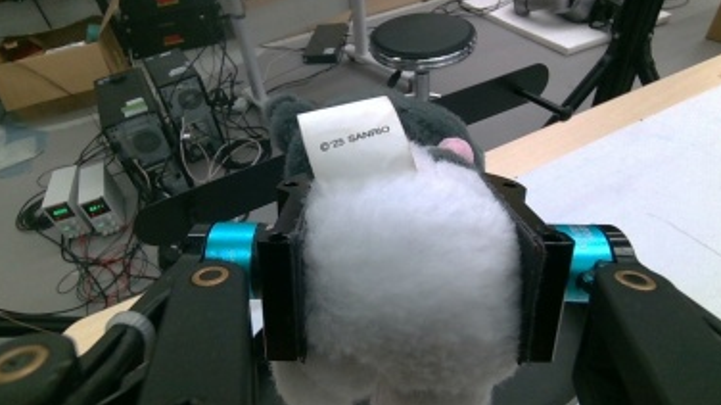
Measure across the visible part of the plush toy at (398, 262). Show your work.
Actual span ~ 4.0 cm
Edges: (303, 243), (517, 287)
Span in the image = sqrt((517 - 303)**2 + (287 - 243)**2) = 218 px
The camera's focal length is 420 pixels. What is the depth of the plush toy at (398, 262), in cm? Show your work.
Depth = focal length * actual span / span in the image = 420 * 4.0 / 218 = 7.7 cm
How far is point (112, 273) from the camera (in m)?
1.26
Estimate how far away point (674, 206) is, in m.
0.41
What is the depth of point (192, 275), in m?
0.07
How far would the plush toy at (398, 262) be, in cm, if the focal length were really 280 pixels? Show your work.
Depth = focal length * actual span / span in the image = 280 * 4.0 / 218 = 5.1 cm
